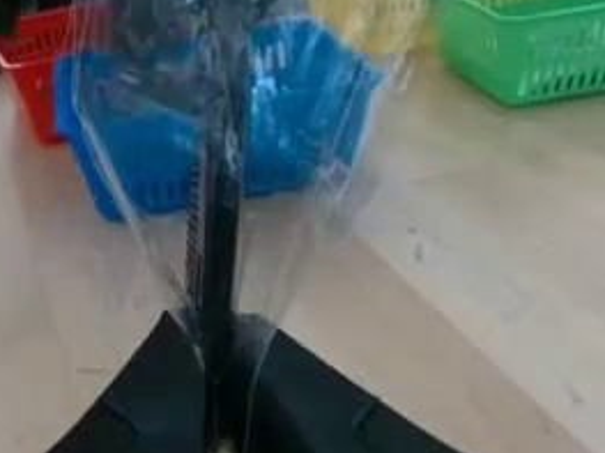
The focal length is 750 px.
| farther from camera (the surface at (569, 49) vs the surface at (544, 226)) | the surface at (569, 49) |
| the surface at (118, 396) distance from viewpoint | 3.0 inches |
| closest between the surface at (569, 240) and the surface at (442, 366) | the surface at (442, 366) |
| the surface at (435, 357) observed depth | 11.0 inches |
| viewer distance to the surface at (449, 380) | 10.7 inches |
